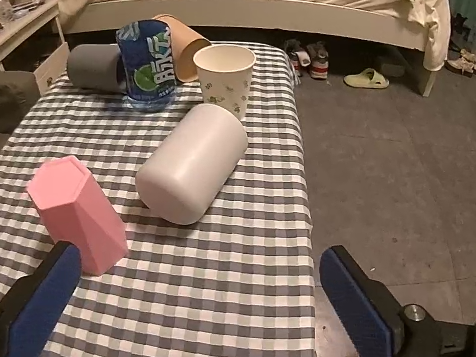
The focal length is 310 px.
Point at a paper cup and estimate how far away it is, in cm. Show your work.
Location: (225, 75)
Edge pixels: (198, 75), (250, 85)
Size in pixels = √((250 − 198)² + (85 − 75)²) = 53 px
True size ≈ 6.1 cm
Distance from the camera = focal length × true size / size in pixels = 310 × 6.1 / 53 = 35.7 cm
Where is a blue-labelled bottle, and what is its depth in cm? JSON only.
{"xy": [150, 65], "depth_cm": 35.8}
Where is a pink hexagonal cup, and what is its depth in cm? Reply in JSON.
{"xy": [77, 211], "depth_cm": 20.4}
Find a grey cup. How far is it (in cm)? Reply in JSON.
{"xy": [94, 66], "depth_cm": 40.9}
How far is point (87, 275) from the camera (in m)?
0.254
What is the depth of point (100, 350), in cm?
20.6
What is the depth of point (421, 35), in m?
1.059
